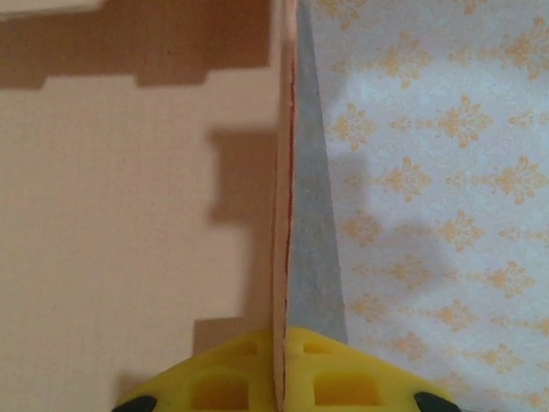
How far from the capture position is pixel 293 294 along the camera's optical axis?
413 mm

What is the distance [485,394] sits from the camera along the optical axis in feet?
2.071

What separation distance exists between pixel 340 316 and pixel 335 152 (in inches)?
10.08

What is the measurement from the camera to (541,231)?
477 millimetres

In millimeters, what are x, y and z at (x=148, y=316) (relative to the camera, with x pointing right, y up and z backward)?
(-39, -34, -128)

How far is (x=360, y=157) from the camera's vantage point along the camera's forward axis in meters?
0.507

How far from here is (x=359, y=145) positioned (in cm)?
50.0

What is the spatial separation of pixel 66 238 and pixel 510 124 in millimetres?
448

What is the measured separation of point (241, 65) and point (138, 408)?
9.7 centimetres

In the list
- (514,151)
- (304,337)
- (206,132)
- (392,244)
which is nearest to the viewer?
(304,337)

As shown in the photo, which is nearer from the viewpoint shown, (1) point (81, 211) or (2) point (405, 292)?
(1) point (81, 211)

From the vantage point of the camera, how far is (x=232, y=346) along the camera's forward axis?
0.082 m

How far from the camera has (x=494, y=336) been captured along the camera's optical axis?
57.4 centimetres

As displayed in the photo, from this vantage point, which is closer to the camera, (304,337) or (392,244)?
(304,337)

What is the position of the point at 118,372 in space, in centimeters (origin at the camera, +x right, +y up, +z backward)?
(-4.8, -5.2, -12.9)

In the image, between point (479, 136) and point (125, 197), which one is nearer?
point (125, 197)

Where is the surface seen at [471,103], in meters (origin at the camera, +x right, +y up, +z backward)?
(0.212, 0.110, -0.434)

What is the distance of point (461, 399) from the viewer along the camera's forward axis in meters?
0.654

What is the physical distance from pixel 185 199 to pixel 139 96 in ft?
0.121

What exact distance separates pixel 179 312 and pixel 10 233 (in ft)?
0.209

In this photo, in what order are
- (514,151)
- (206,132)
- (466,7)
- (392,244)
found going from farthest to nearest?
(392,244) → (514,151) → (466,7) → (206,132)

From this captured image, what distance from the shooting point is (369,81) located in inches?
18.03

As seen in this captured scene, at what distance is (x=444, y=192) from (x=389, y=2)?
0.227 m
